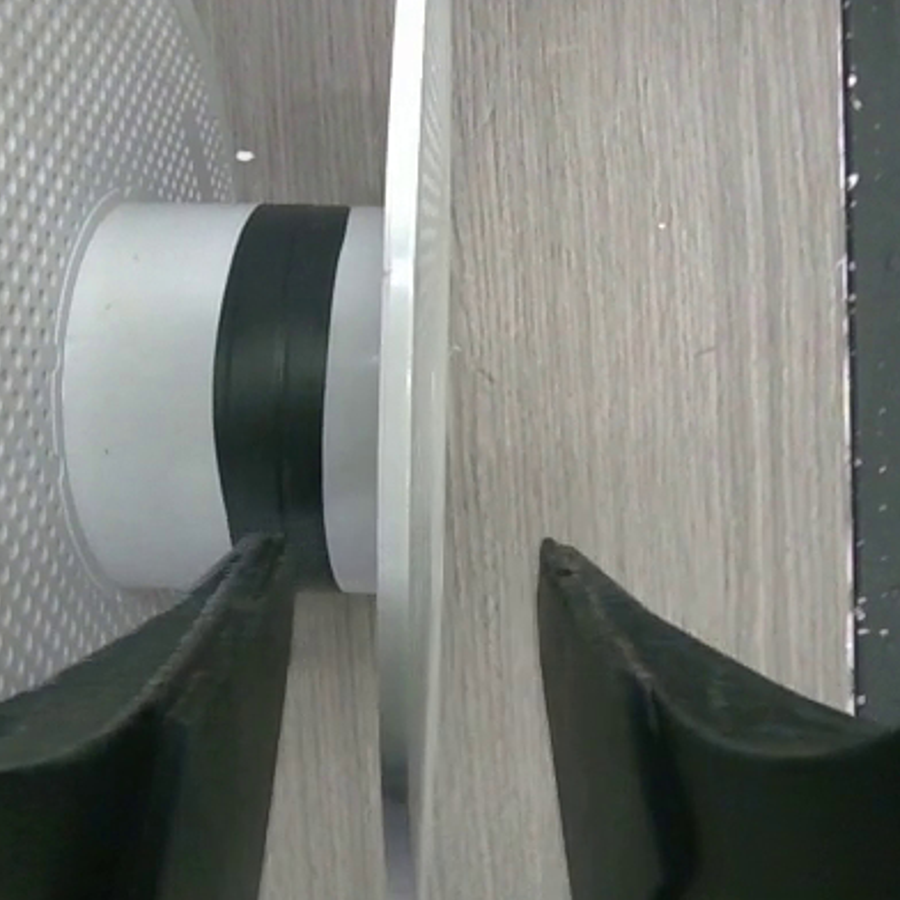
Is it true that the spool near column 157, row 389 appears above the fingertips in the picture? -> Yes.
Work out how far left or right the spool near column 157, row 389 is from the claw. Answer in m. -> 0.043m to the left, roughly.
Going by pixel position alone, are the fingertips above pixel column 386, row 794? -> Yes.
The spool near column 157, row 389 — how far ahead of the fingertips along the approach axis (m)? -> Around 0.024m to go.
